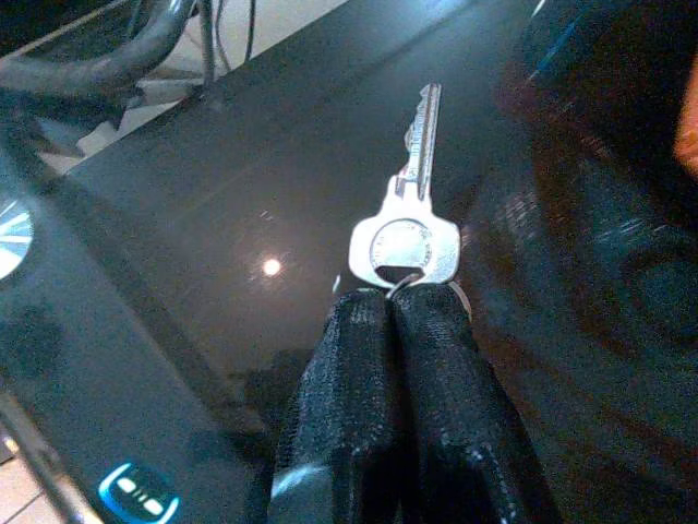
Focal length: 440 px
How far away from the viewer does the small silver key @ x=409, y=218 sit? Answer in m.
The camera is 0.115 m from the small silver key @ x=409, y=218.

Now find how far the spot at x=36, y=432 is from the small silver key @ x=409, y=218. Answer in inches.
Somewhere around 4.6 in.

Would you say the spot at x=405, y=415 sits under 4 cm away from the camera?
no

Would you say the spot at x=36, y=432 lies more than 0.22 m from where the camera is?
no

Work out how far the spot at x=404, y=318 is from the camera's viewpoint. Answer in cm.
Roughly 8.2 cm from the viewpoint.

